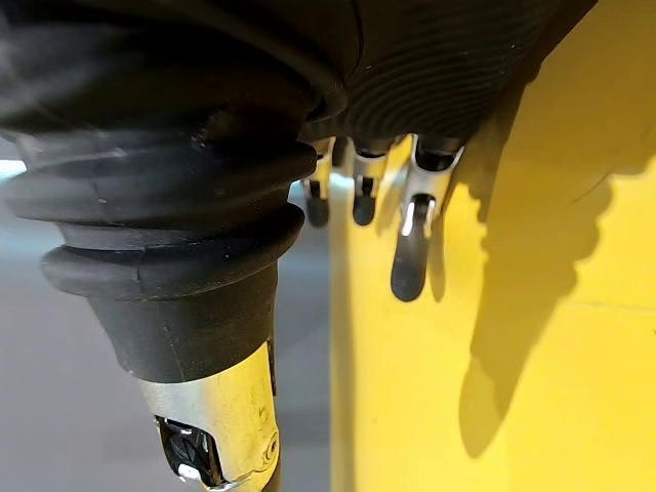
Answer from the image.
Prompt: Say the depth of pixel 608,222. Roughly is fine.
Response: approximately 9 cm

Prompt: depth from camera for pixel 472,211
Roughly is fine.
Response: approximately 15 cm

Prompt: Find the distance between pixel 428,142 and the camera. Roughly is fine.
Response: approximately 12 cm

Prompt: Checking: how far is pixel 178,316 from my camera right now? Roughly is fine.
Response: approximately 6 cm

Prompt: Find out if pixel 626,442 is farther than 20 cm from the camera
Yes or no?
Response: no

